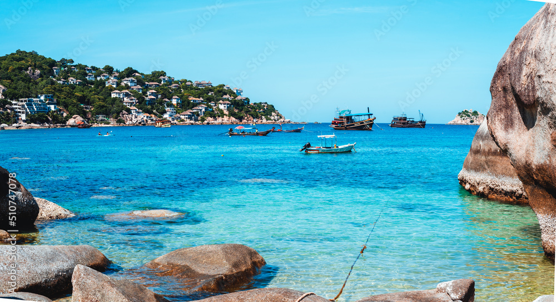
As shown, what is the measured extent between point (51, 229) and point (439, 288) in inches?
440

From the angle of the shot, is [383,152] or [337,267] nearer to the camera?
[337,267]

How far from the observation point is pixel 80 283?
5191mm

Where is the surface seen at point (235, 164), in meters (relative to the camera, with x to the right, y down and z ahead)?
(-3.53, 1.13, 33.34)

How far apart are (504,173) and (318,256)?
33.7 feet

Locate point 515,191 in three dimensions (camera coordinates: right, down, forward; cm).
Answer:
(916, 156, 1551)

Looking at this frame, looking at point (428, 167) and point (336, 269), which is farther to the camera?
point (428, 167)

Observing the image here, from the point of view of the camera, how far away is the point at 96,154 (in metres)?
42.6

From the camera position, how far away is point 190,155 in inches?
1681

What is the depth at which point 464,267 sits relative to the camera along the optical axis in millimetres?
8742

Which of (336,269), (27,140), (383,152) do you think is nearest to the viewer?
(336,269)

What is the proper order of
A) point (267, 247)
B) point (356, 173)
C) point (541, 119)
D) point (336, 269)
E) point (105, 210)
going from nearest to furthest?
point (541, 119)
point (336, 269)
point (267, 247)
point (105, 210)
point (356, 173)

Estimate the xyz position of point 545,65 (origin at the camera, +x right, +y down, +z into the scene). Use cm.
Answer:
(424, -135, 636)

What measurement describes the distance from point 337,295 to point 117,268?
4.69 meters

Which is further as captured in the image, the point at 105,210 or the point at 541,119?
the point at 105,210

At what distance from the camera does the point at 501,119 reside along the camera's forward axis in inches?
326

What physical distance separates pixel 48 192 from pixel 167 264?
1429cm

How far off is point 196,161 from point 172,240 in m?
25.2

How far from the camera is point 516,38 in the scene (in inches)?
299

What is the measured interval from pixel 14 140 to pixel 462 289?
80.1 metres

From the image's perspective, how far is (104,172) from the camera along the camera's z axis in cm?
2714

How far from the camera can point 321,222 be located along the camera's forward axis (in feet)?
43.3

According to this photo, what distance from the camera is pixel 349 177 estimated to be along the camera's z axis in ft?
81.8
